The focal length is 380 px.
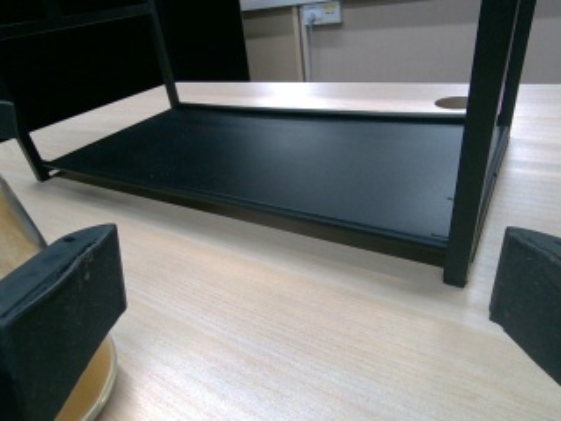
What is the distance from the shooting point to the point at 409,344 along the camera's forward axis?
0.160m

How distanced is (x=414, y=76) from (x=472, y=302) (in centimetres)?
145.0

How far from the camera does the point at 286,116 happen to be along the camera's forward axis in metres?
0.419

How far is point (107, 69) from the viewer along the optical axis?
41.22 inches

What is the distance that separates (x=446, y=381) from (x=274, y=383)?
0.065m

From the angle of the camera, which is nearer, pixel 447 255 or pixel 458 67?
pixel 447 255

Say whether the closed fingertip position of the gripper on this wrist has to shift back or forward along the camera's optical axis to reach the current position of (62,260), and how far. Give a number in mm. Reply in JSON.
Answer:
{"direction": "back", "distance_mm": 44}

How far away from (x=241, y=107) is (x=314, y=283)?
0.307 meters

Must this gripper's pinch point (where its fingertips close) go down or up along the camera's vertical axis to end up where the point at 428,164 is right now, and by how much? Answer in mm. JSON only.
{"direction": "up", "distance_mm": 41}

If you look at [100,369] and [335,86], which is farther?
[335,86]

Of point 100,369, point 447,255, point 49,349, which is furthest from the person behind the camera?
point 447,255

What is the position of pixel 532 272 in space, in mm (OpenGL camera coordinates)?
(52, -13, -80)

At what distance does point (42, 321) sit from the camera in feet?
0.197

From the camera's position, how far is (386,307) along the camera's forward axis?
0.176 m

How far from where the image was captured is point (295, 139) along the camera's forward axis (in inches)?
14.09

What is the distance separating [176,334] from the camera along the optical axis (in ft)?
0.575

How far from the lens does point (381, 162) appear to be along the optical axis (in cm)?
29.8

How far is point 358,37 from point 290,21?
278 millimetres

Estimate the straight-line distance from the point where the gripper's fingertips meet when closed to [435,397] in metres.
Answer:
0.085

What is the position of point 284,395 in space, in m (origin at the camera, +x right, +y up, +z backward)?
(0.002, -0.070, -0.143)

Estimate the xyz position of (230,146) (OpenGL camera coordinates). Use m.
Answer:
(-0.047, 0.060, -0.358)

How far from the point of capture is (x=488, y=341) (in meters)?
0.158

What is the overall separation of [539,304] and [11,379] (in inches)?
3.75

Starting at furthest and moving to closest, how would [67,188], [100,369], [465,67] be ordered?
[465,67] → [67,188] → [100,369]

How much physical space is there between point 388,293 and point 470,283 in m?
0.042

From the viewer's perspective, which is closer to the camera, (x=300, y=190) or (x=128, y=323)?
(x=128, y=323)

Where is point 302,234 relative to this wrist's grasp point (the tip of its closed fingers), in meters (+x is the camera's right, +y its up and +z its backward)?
(0.008, -0.008, -0.120)
